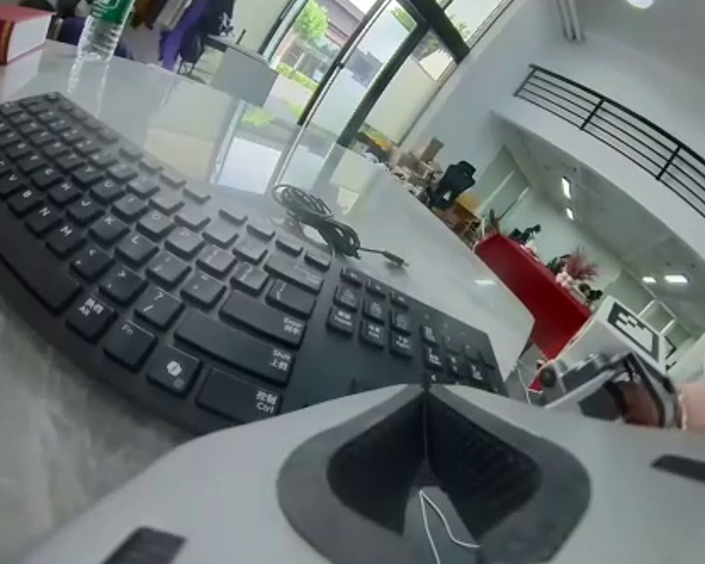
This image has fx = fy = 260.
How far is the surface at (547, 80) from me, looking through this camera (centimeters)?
About 264.5 centimeters from the camera.

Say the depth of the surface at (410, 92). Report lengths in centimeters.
Looks like 309.0 centimeters.

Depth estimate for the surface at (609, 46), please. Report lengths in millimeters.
Its depth is about 1720 millimeters.

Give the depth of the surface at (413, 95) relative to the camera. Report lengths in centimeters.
It's 314.8 centimeters away.

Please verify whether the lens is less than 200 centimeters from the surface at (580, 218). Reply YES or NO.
NO.

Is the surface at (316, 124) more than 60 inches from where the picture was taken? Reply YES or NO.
YES.

